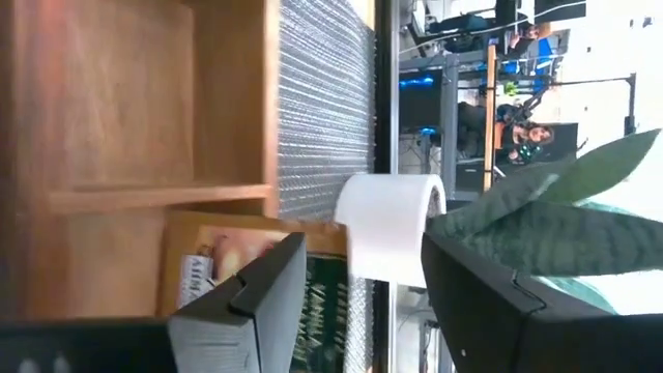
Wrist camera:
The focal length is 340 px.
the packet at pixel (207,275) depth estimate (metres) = 0.12
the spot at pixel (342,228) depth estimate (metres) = 0.12
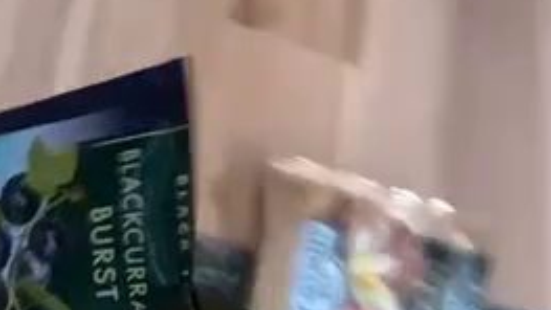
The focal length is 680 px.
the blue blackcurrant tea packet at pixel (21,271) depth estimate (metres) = 0.12
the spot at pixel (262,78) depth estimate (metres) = 0.20
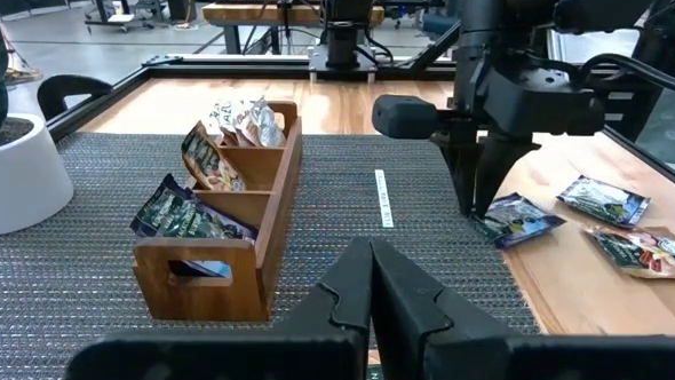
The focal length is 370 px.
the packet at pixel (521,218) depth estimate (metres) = 0.35
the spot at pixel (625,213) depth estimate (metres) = 0.35
